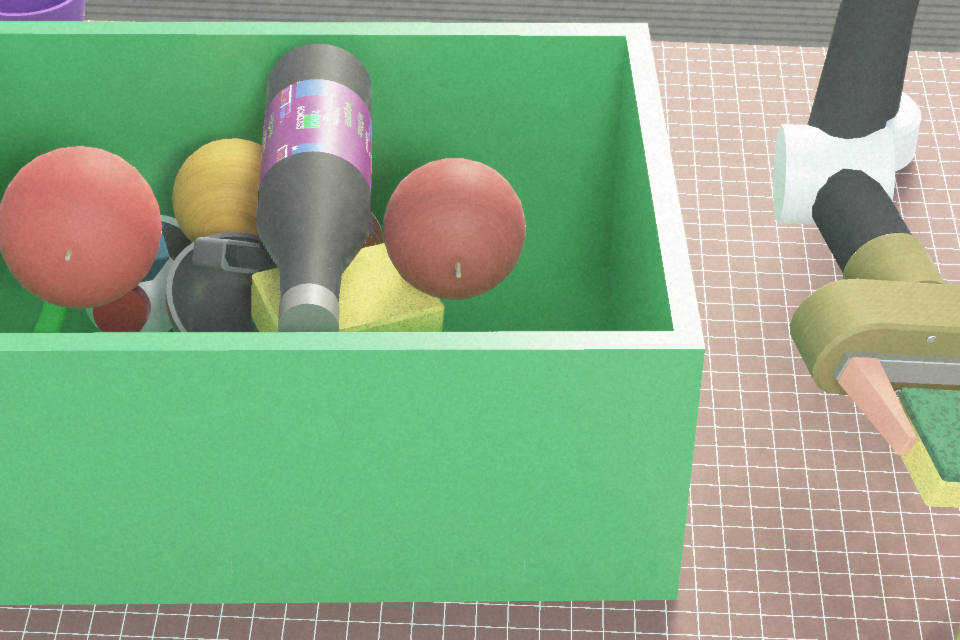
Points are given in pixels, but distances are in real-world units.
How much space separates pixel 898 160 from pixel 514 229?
424 mm

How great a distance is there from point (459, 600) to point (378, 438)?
0.395 ft

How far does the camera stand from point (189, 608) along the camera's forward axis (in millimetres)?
1185

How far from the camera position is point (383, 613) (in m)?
1.186

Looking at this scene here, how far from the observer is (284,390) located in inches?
43.32

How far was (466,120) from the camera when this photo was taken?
1.350 meters

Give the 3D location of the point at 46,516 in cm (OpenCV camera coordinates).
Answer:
(-21.8, 9.9, 114.6)

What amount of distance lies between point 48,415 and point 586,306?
39.8cm

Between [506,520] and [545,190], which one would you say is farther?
[545,190]

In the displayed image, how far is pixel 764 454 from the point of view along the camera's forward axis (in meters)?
1.291

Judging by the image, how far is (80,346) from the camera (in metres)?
1.083

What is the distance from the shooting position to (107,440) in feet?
3.662

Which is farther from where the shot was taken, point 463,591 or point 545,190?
point 545,190

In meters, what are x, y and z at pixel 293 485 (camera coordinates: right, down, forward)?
(-0.093, 0.083, 1.139)

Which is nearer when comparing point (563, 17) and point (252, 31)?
point (252, 31)

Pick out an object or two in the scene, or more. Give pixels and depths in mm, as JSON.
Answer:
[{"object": "plug", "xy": [230, 255], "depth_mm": 1206}]

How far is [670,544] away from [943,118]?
518mm

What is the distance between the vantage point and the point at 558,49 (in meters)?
1.321
